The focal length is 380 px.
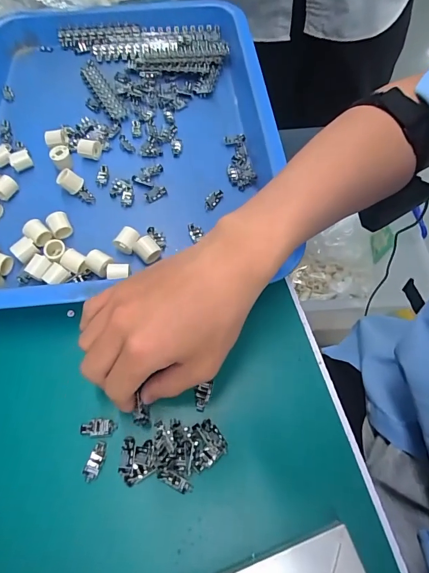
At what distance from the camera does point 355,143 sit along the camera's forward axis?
302mm

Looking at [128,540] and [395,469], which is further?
[395,469]

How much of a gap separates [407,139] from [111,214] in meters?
0.270

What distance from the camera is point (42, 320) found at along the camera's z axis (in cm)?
33.8

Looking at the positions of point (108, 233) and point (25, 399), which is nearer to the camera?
point (25, 399)

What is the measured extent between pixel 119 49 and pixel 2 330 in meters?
0.387

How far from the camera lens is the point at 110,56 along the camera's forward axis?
0.482 meters

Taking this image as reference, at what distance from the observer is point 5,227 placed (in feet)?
1.215

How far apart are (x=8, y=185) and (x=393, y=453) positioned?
0.471 m

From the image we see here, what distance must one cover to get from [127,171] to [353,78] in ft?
2.130

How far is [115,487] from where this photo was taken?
295 millimetres

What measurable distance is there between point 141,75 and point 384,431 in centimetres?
49.6

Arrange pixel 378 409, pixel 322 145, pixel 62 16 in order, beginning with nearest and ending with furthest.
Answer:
1. pixel 322 145
2. pixel 378 409
3. pixel 62 16

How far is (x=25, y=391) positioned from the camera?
31.7cm

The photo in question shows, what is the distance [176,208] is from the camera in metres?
0.373

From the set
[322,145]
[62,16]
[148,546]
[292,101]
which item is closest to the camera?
[148,546]

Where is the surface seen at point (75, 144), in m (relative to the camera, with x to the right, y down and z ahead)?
(-0.155, -0.159, 0.409)

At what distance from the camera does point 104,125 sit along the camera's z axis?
418 mm

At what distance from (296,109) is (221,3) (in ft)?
1.417

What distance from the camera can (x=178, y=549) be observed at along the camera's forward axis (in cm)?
26.8

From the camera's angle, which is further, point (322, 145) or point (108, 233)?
point (108, 233)

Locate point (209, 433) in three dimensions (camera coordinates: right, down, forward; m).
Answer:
(-0.004, 0.108, 0.288)

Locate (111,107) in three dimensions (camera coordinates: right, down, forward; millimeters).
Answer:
(-121, -209, 427)
